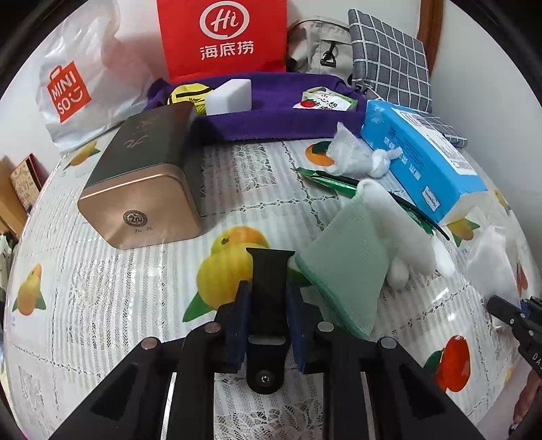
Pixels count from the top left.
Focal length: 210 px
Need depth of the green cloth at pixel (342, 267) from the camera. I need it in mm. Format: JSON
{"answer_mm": 111}
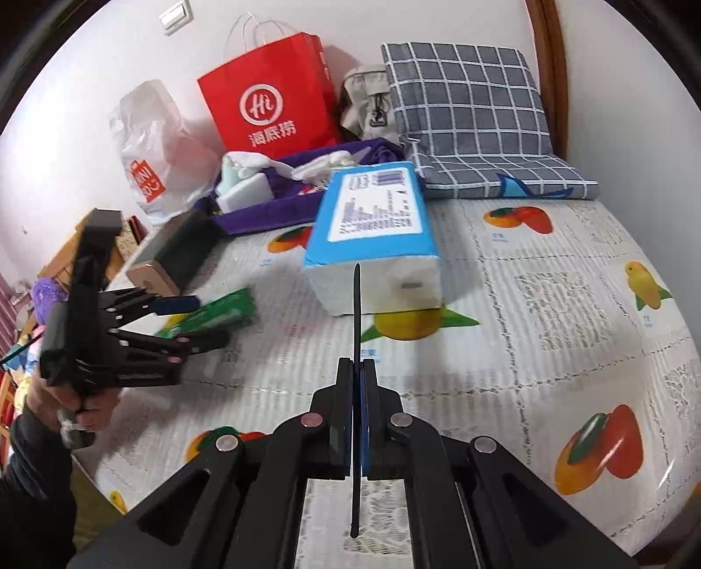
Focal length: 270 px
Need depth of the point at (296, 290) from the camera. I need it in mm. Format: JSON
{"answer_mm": 245}
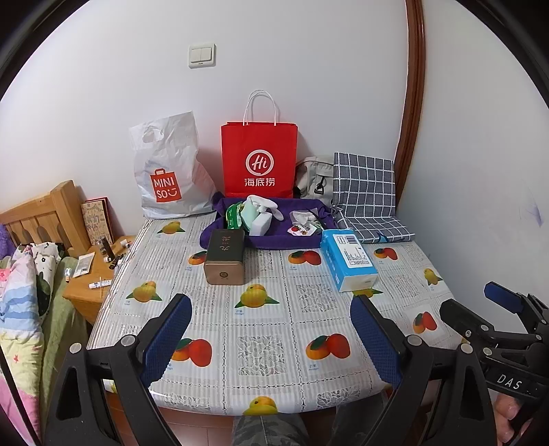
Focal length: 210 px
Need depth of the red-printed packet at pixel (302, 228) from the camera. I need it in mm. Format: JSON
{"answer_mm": 581}
